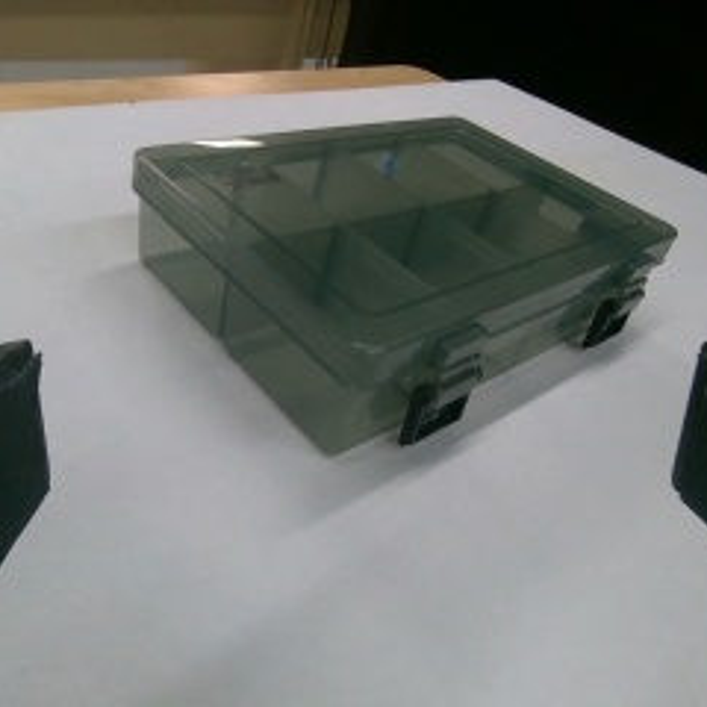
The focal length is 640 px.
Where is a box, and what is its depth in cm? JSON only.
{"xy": [384, 299], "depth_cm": 19.2}
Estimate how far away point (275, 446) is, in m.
0.201
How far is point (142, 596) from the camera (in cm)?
15.6
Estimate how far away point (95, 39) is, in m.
1.532
